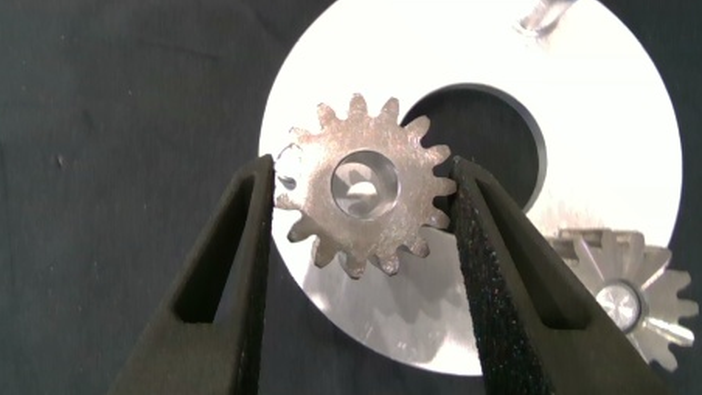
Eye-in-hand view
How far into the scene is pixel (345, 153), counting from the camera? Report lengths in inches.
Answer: 4.4
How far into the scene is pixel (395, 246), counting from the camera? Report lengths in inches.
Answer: 4.4
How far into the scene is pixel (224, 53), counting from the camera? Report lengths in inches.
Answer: 6.7
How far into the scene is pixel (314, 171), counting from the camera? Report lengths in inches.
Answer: 4.4
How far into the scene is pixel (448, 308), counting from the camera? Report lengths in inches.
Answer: 6.5
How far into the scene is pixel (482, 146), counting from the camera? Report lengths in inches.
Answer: 6.8
